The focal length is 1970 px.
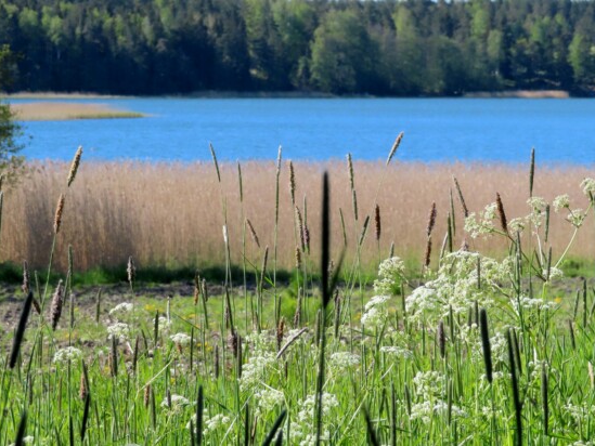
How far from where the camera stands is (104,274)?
28.3 metres

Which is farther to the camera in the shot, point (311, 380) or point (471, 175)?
point (471, 175)

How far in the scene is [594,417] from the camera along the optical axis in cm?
598

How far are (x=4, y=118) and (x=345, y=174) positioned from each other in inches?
573

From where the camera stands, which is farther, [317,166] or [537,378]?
[317,166]

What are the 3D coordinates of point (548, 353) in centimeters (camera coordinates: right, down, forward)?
(116, 60, 906)

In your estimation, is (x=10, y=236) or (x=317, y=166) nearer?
(x=10, y=236)

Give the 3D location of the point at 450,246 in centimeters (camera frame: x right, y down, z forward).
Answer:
(56, 9, 725)

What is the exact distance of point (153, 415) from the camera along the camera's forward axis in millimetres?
5826

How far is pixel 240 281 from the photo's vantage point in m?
28.0

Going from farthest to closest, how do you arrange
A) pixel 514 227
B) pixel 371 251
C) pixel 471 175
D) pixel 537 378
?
pixel 471 175, pixel 371 251, pixel 514 227, pixel 537 378

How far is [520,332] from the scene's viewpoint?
274 inches

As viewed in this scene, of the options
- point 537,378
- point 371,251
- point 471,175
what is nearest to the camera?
point 537,378

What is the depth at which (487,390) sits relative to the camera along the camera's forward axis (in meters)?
6.46

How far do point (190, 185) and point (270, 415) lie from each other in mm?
28066

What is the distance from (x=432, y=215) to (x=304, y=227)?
49cm

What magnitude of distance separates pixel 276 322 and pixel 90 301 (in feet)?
55.1

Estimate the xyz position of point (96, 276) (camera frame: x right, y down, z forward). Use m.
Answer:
(-2.85, 0.76, 27.99)

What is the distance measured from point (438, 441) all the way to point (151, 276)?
22244 mm

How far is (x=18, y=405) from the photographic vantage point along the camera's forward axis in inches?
323

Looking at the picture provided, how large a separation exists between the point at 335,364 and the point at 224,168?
1537 inches

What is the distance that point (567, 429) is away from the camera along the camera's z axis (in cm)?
632

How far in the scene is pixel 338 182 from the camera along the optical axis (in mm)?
41430
